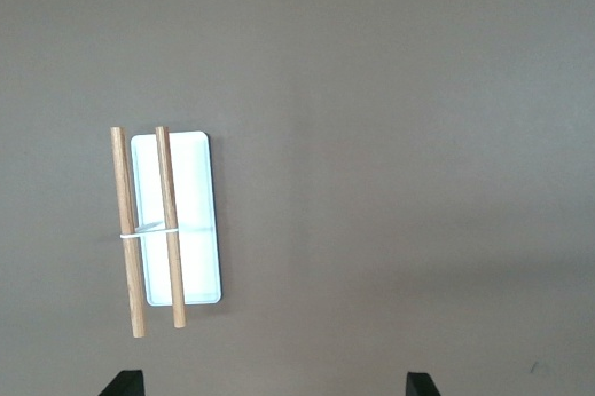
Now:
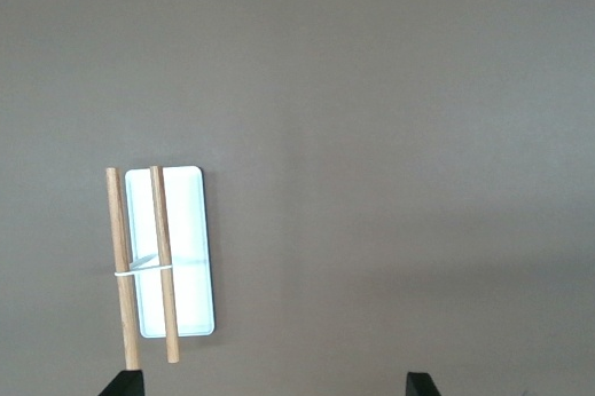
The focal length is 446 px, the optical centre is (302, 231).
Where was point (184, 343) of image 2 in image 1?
[190, 311]
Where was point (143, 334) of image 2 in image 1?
[150, 302]
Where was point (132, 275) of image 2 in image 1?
[138, 237]
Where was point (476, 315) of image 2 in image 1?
[486, 285]
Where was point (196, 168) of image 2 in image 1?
[202, 134]
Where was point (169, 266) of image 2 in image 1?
[175, 229]
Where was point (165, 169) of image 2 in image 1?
[171, 134]
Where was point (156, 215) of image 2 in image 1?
[162, 178]
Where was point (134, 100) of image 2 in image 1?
[140, 63]
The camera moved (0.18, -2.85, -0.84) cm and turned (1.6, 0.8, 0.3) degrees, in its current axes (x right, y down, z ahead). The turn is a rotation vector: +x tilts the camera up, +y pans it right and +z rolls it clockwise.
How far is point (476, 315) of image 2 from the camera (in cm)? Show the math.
In image 1: (486, 285)
Lens distortion: small
Without the rotation = (486, 285) rotated by (-1.6, -0.8, -0.3) degrees = (480, 296)
Disparity in y = 296 - 315 = -19 px
Pixels from centre = 296 - 231 = 65 px
Depth = (focal length * move down - pixels from centre * move ahead) / disparity = (446 * (-2.85) - 65 * (-0.84)) / (-19) = (-1271.1 - (-54.6)) / (-19) = -1216.5 / (-19) = 64.0 cm
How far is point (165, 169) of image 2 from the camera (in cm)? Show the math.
In image 1: (171, 134)
Lens distortion: small
Without the rotation = (171, 134) rotated by (-1.6, -0.8, -0.3) degrees = (164, 147)
Disparity in y = 147 - 169 = -22 px
Pixels from centre = 147 - 231 = -84 px
Depth = (focal length * move down - pixels from centre * move ahead) / disparity = (446 * (-2.85) - (-84) * (-0.84)) / (-22) = (-1271.1 - 70.56) / (-22) = -1341.66 / (-22) = 61.0 cm
